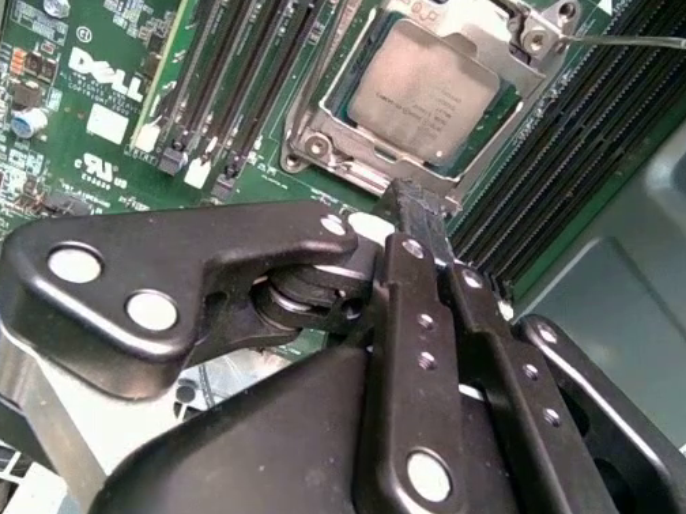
<question>Now find how far the surface at (139, 397) is from the surface at (255, 199). Give it in cm. Roughly is fine. Number only.</question>
<answer>15</answer>
<question>Now find how far the surface at (568, 225) is from the surface at (452, 495). Give it in cm. Roughly is fine. Number only.</question>
<answer>18</answer>
<question>Now find how far the surface at (293, 259) is from the surface at (429, 309). Give it in cm. Roughly is fine. Number only.</question>
<answer>3</answer>
<question>Estimate the camera's range to the surface at (293, 259). Give it in cm. Roughly is fine. Number only.</question>
<answer>10</answer>
